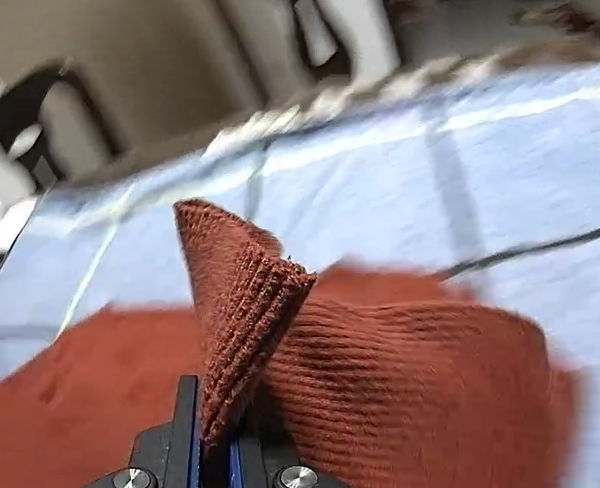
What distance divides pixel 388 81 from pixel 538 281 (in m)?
0.312

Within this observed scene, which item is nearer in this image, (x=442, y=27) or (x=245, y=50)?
(x=245, y=50)

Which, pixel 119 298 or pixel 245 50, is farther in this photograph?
pixel 245 50

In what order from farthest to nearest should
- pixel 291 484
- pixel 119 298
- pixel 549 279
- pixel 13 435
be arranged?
pixel 119 298
pixel 13 435
pixel 549 279
pixel 291 484

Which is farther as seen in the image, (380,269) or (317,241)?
(317,241)

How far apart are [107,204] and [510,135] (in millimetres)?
413

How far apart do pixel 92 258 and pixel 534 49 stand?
0.525m

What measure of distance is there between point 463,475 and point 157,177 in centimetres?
41.9

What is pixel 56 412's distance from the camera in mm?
273

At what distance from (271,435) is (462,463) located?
86 mm

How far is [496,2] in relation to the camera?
2.528 metres

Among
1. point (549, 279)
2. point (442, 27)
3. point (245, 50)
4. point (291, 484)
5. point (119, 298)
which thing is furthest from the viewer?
point (442, 27)

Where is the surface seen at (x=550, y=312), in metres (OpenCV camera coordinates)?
(0.132, 0.032, 0.210)

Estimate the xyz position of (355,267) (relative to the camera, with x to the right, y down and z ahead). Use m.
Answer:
(0.034, 0.014, 0.275)

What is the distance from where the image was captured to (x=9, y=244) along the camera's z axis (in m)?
0.492

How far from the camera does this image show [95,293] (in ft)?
1.228

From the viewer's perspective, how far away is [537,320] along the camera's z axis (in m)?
0.210

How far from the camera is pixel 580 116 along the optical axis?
1.005 feet

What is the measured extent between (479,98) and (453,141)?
2.64 inches

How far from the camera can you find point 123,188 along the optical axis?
0.487 meters

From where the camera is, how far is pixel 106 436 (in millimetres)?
246

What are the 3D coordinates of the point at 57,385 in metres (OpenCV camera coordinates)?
(-0.178, 0.105, 0.293)

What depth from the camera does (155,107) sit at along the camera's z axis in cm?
110.3
